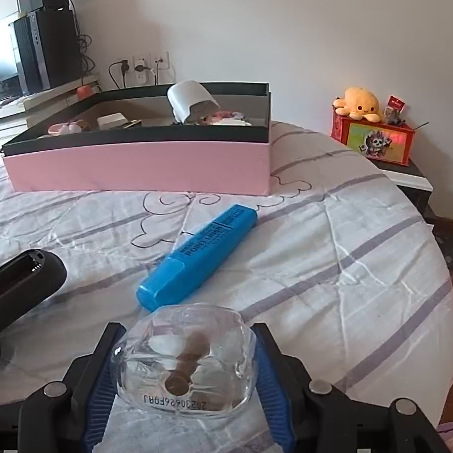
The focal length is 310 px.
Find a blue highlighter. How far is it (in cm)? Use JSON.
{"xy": [186, 267], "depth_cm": 16.7}
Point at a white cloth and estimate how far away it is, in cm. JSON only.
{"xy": [340, 265], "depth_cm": 17.1}
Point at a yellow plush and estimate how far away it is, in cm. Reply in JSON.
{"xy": [359, 103], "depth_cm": 90.1}
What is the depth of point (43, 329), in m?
0.158
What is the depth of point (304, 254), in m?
0.183
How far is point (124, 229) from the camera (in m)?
0.226
